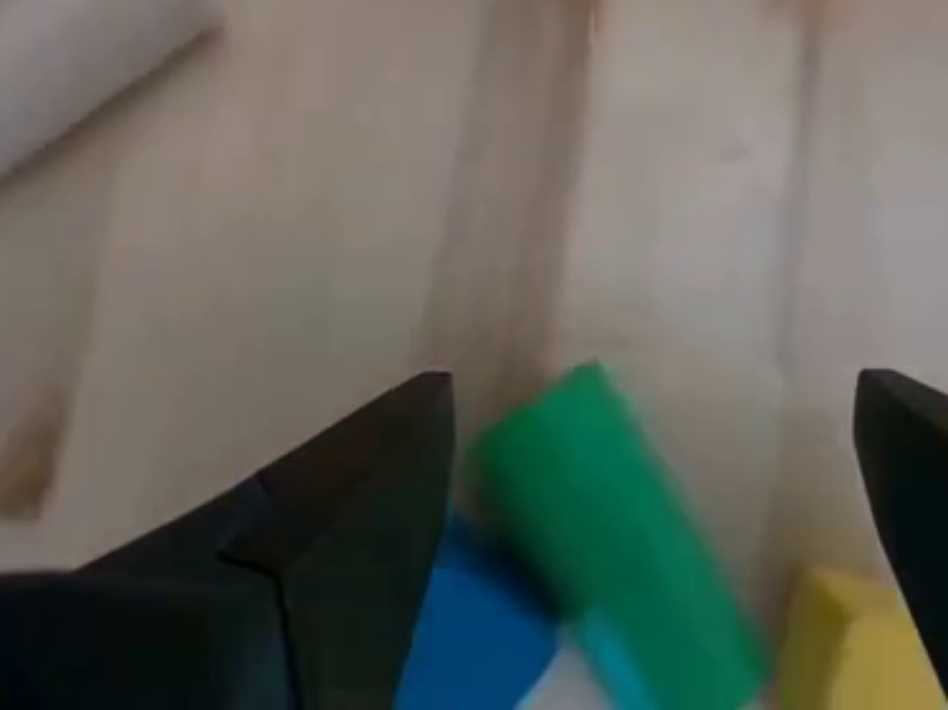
- what in-plane offset gets the end effector aligned with the yellow block at <855, 637> in the wrist cam view
1: 36 mm left; 55 mm up
2: 36 mm left; 55 mm down
3: 36 mm right; 55 mm up
4: 36 mm right; 55 mm down
- 4
- tool tip to the blue block at <479, 615>, in tool frame
1: 27 mm left; 41 mm up; 4 mm forward
2: 27 mm left; 41 mm down; 4 mm forward
3: 27 mm right; 41 mm up; 4 mm forward
4: 27 mm right; 41 mm down; 4 mm forward
- 2
- Need the left-right offset of the green block at <613, 521> wrt the fingertips. In millimeters, please.
- 6 mm left.
- Please tell me the depth of the green block at <613, 521> as seen from the camera.
1: 134 mm
2: 189 mm
- 1
- At what distance from the camera does the yellow block at <855, 637> appear?
1: 140 mm
2: 58 mm
3: 90 mm
- 1
